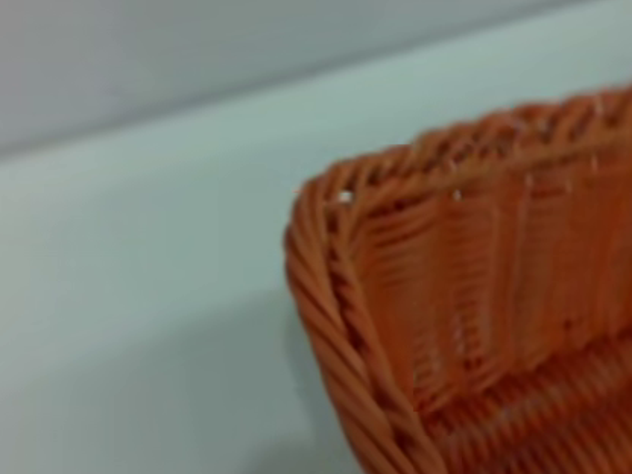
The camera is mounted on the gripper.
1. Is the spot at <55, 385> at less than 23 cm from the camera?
No
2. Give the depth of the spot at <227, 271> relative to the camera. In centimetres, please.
37.6 cm
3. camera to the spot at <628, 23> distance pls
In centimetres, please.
47.3 cm
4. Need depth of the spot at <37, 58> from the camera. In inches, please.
16.8 in
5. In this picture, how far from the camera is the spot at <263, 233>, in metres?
0.389 m
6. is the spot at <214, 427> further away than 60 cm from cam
No
